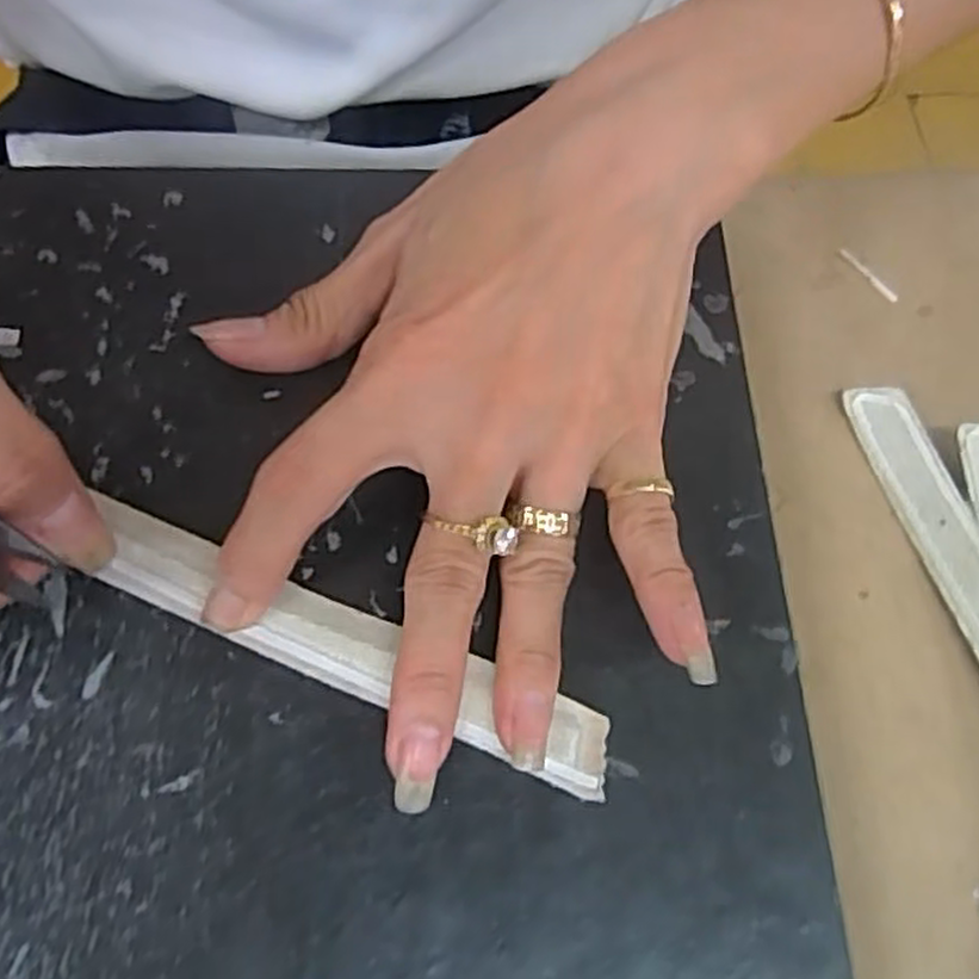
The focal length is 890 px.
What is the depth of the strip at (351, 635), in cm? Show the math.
Endpoints: (116, 543), (607, 763)
Real size: about 12.6 cm
Apparent size = sqrt((607 - 116)^2 + (763 - 543)^2) = 538 px
Distance from the camera = focal length * real size / apparent size = 890 * 12.6 / 538 = 20.8 cm
